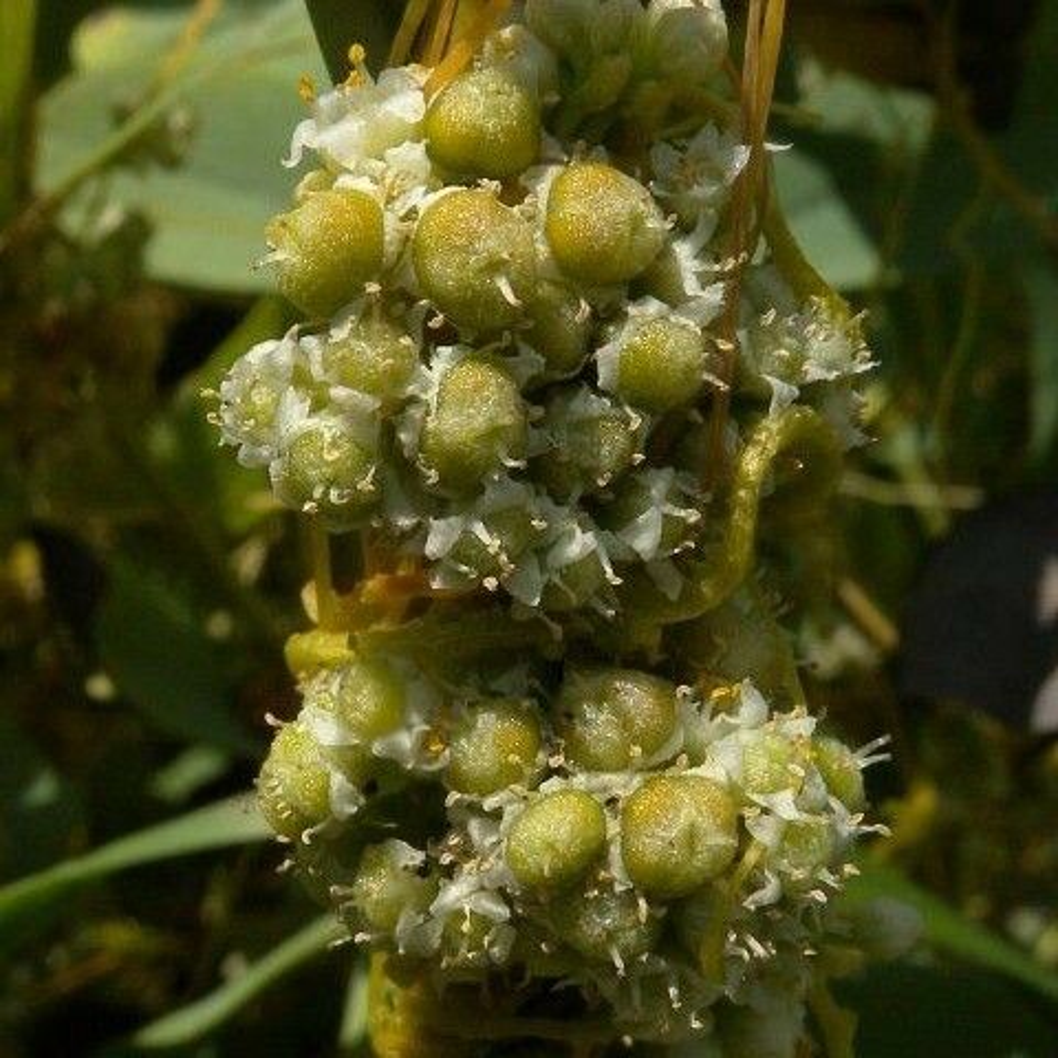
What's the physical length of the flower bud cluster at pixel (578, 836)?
1.4cm
